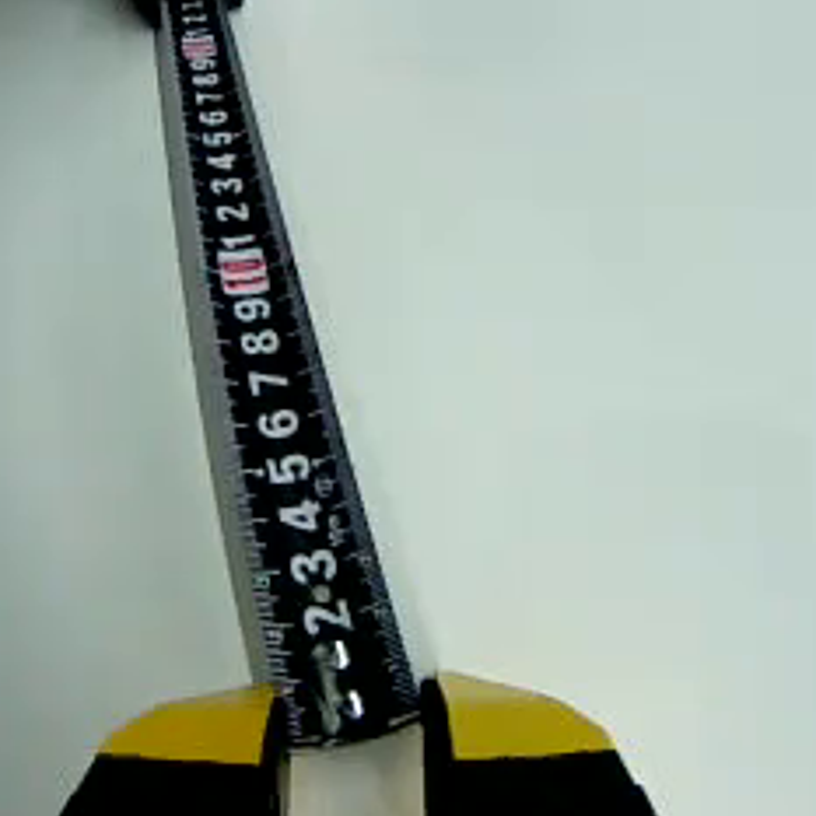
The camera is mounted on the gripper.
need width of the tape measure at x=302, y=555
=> 25 millimetres
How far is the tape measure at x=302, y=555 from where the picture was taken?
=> 134 millimetres
